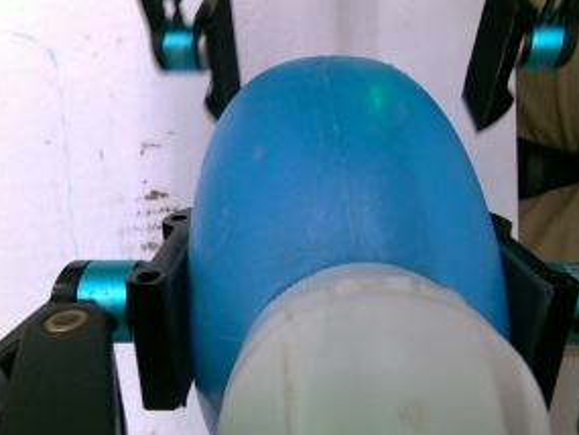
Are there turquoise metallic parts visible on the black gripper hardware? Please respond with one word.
Yes
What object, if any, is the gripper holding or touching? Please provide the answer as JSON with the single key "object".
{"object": "blue bottle with a whitish cap"}
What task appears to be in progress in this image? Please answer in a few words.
Grasping a blue bottle
The bottle located at (340, 177) from point (393, 291), distance?
Around 26mm.
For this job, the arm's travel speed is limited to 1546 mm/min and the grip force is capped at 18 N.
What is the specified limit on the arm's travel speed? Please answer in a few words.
1546 mm/min
